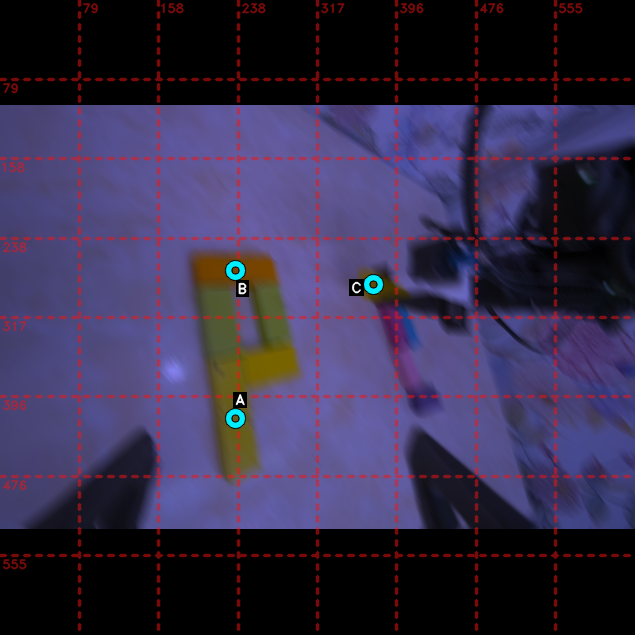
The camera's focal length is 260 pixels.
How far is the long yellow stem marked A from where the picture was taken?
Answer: ~8.4 inches
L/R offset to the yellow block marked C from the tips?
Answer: right: 4.1 inches
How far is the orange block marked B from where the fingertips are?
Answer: ~7.0 inches
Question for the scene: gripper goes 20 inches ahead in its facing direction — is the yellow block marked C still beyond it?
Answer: no
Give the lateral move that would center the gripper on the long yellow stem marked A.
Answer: left: 1.5 inches
